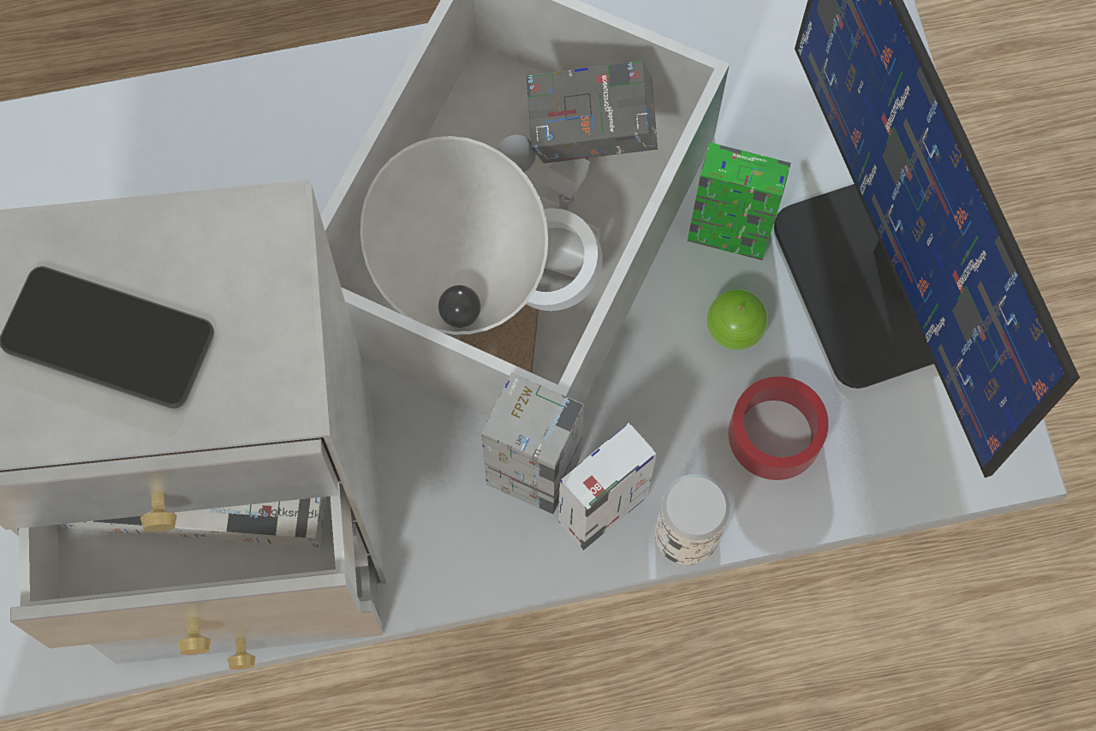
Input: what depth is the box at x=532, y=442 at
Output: About 5.7 ft.
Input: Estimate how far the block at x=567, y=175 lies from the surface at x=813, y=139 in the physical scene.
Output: About 1.0 ft.
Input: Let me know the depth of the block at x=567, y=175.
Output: About 6.3 ft.
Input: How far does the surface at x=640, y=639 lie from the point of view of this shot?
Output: About 8.5 ft.
